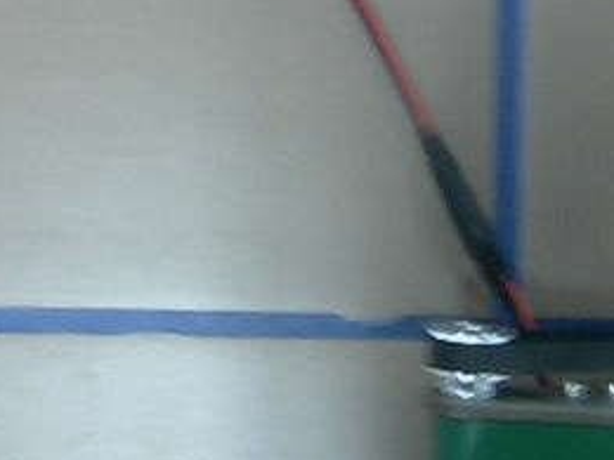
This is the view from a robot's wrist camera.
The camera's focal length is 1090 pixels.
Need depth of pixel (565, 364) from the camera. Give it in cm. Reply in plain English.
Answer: Pixel (565, 364) sits about 39.0 cm away.
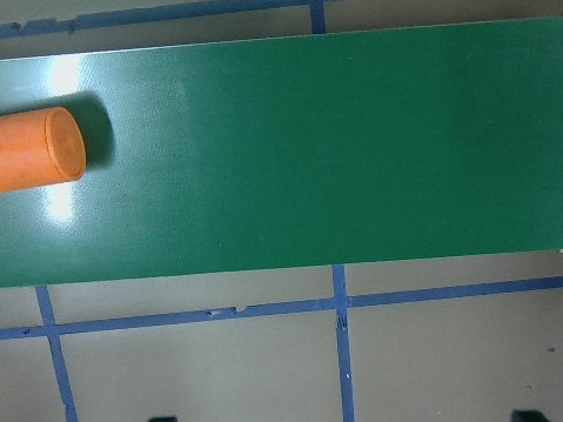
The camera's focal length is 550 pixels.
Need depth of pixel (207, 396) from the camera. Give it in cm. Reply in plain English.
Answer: Pixel (207, 396) sits about 47.5 cm away.
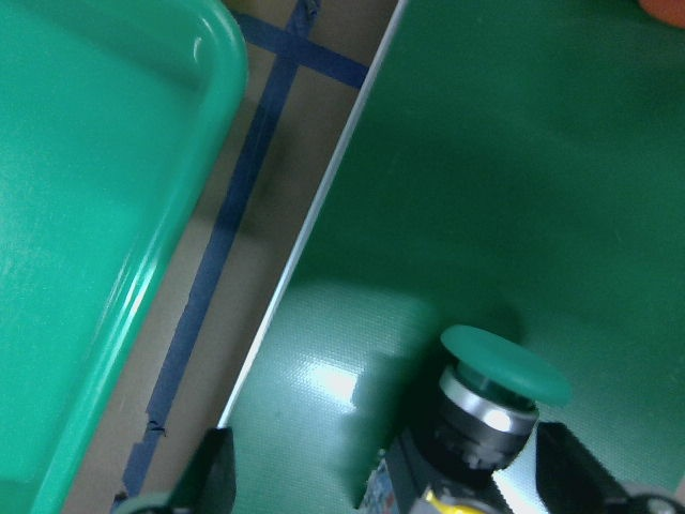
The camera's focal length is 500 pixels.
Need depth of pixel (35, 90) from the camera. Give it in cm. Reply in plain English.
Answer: Pixel (35, 90) sits about 20.0 cm away.
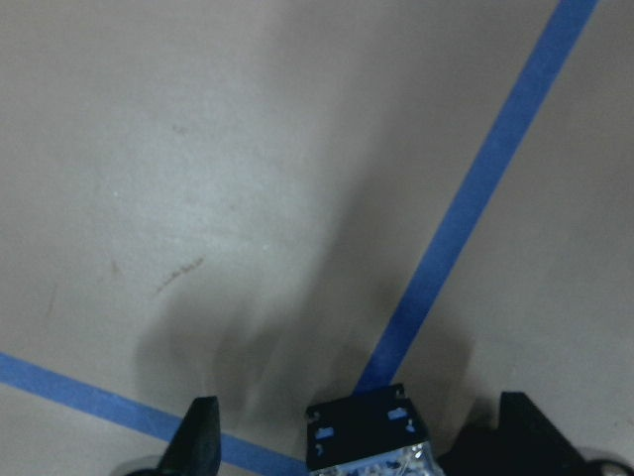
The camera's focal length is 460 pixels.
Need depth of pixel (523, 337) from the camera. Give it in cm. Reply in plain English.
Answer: Pixel (523, 337) sits about 14.8 cm away.
